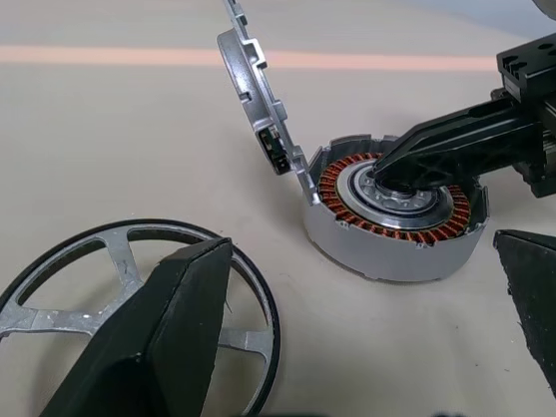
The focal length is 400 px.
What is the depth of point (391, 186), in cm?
17.5
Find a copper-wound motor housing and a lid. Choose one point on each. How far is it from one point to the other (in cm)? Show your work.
Copper-wound motor housing: at (386, 251), depth: about 15.9 cm
Lid: at (241, 50), depth: about 13.1 cm
Offset in the image plane: about 8.8 cm
Depth offset = 15.9 - 13.1 = 2.8 cm
Total distance = sqrt(offset in the image plane^2 + depth offset^2) = sqrt(8.8^2 + 2.8^2) = 9.2 cm
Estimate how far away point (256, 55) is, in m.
0.131
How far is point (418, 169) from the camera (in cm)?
17.0
